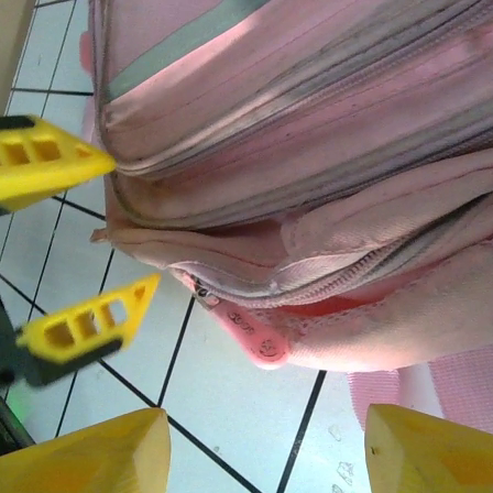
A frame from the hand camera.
What's the distance from the claw tips to the bag near (366, 178)? No need to be exact. Tell me briefly. Answer: 9cm from the fingertips.
